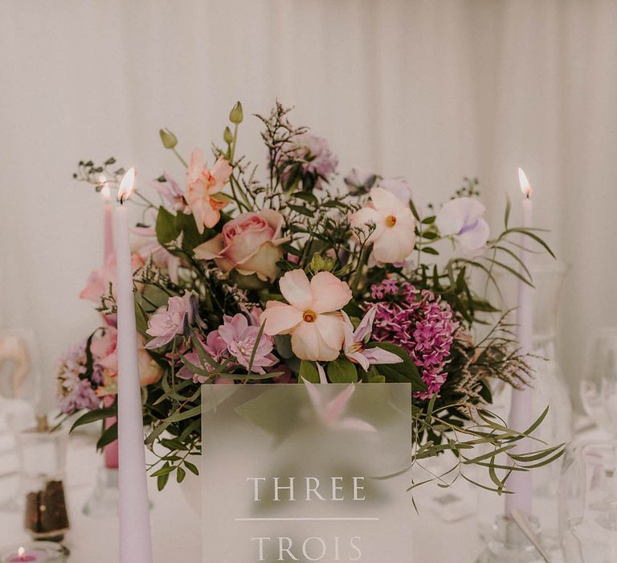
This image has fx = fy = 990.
> depth from camera for the purple lilac bloom located at [415, 328]
(Unit: cm) Use a full sentence.
The purple lilac bloom located at [415, 328] appears at a camera distance of 76.5cm.
> Any idea how wide the pink rose located at [247, 244] is, in cm? Use a full sentence.
Edge to edge, the pink rose located at [247, 244] spans 7.0cm.
> Any idea how wide the purple lilac bloom located at [415, 328] is, in cm? Use a full sentence.
The width of the purple lilac bloom located at [415, 328] is 6.0cm.
> Depth of the pink rose located at [247, 244] from the viewer, in cm? Use a full sentence.
The pink rose located at [247, 244] is at a depth of 76.0cm.
